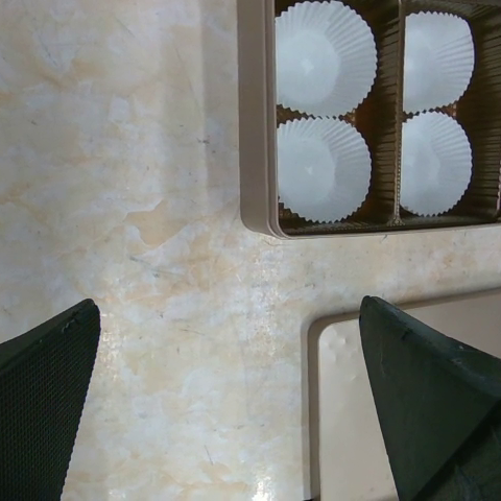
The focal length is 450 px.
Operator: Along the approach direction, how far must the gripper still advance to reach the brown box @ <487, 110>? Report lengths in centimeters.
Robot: 22.5
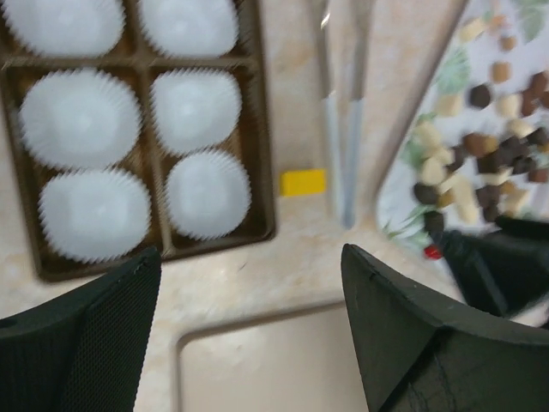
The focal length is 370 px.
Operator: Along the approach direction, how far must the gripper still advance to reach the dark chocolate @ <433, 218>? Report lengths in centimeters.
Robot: 21.4
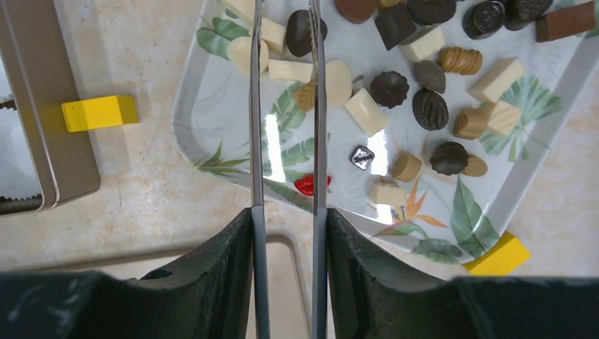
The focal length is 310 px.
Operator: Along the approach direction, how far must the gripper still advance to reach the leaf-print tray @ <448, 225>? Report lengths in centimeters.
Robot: 6.4
